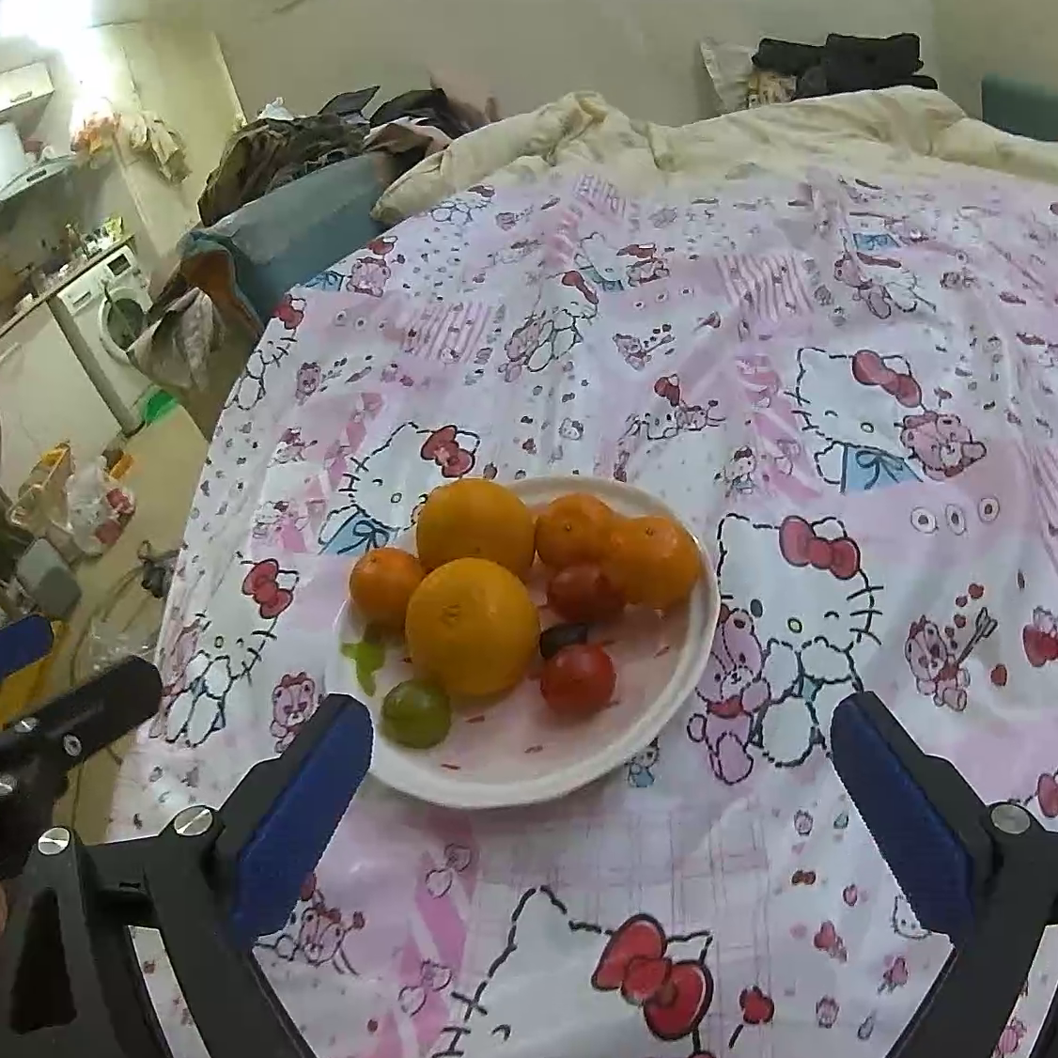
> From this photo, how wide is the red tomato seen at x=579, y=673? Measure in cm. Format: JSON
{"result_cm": 3.2}
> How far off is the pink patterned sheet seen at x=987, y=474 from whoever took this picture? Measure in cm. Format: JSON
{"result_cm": 27.0}
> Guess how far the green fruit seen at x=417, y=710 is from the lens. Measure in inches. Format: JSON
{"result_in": 9.5}
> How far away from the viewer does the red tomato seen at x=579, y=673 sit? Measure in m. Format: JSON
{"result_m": 0.243}
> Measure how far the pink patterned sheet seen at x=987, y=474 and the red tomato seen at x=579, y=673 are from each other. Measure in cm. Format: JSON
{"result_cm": 24.5}
